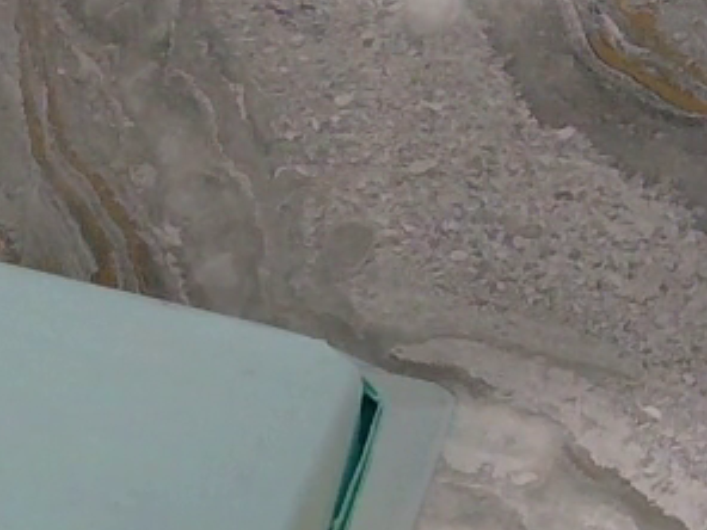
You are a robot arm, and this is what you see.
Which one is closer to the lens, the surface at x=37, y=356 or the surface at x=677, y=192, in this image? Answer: It looks like the surface at x=37, y=356 is nearer.
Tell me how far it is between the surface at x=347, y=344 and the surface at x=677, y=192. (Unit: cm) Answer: Straight line: 7.3 centimetres.
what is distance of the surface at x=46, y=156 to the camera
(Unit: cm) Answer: It's roughly 21.6 centimetres from the lens.
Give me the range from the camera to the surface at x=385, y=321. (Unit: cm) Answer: It's about 19.8 centimetres away.
